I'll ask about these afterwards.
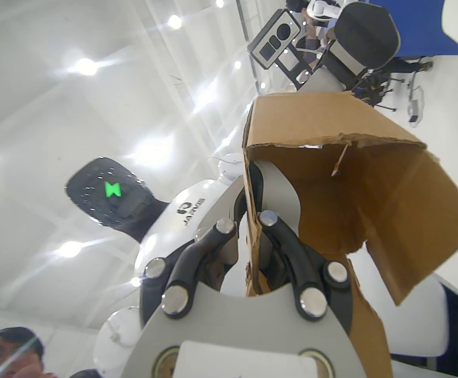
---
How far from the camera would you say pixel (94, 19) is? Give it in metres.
2.85
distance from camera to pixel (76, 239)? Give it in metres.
3.45
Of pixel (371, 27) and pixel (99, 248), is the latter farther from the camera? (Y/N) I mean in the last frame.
Y
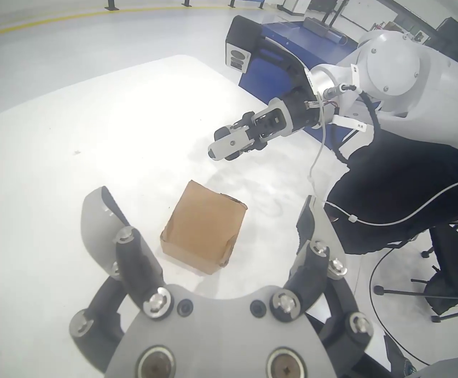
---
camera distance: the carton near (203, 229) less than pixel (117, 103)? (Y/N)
Y
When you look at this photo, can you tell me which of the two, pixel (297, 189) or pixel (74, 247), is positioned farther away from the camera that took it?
pixel (297, 189)
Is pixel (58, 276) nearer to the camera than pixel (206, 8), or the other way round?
pixel (58, 276)
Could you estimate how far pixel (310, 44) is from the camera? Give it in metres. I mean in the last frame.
0.53
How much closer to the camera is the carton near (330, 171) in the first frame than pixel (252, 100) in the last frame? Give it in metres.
0.35
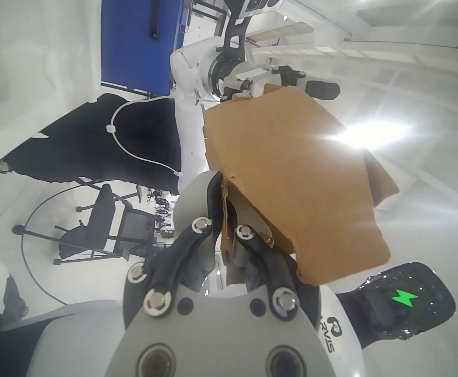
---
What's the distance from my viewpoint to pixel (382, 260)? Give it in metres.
0.07
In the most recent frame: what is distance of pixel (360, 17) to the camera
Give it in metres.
3.91
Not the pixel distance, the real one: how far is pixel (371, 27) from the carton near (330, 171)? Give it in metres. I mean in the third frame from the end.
0.13
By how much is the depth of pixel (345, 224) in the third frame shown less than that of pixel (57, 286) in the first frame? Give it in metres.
3.33
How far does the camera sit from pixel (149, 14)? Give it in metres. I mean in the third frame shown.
0.37
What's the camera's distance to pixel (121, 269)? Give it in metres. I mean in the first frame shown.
4.09
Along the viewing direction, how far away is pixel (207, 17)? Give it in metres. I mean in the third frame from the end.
4.12
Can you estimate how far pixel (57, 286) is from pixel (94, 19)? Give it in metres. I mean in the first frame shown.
4.66
